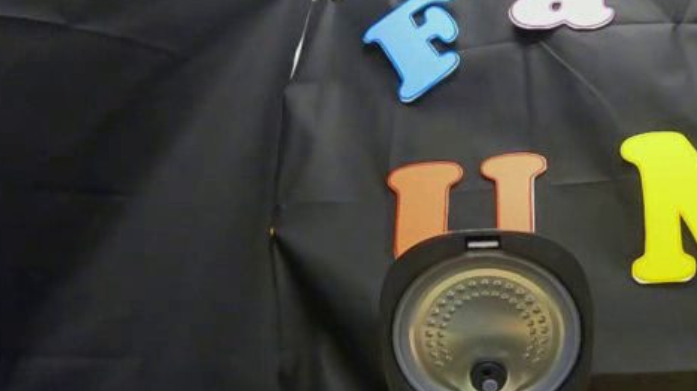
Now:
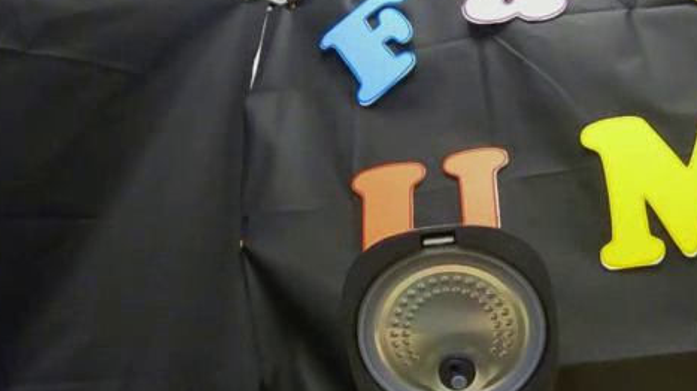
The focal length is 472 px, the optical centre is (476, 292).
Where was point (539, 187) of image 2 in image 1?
[576, 196]
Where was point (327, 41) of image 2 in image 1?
[371, 35]
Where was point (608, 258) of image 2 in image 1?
[639, 272]
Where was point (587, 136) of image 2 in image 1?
[626, 148]
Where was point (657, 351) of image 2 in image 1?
[680, 366]
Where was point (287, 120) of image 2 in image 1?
[326, 111]
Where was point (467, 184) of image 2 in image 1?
[504, 188]
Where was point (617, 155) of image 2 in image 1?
[655, 170]
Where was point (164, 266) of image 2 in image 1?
[193, 250]
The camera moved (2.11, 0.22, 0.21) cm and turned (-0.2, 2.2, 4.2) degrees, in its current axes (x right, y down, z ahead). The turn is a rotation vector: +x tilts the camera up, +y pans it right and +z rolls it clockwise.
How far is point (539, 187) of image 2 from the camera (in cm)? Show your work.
Same point in image 1: (576, 196)
Lens distortion: too large to triangulate
Estimated depth ≈ 80.2 cm
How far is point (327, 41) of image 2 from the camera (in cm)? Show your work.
Same point in image 1: (371, 35)
Lens distortion: too large to triangulate
Estimated depth ≈ 99.7 cm
